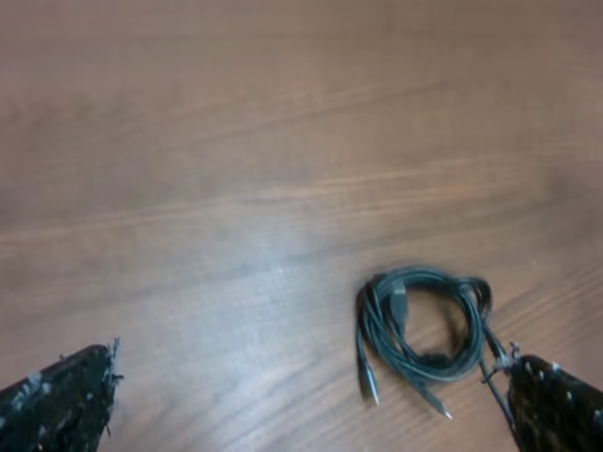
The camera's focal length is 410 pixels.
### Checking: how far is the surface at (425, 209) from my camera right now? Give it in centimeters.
43.5 centimeters.

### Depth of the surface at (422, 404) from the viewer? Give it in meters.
0.349 meters.

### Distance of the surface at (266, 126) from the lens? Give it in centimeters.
42.9 centimeters.

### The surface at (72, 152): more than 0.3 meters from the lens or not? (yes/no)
Yes.

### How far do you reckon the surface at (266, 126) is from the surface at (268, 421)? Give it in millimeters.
280 millimeters.

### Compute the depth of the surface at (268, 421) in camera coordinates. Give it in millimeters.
315 millimeters.

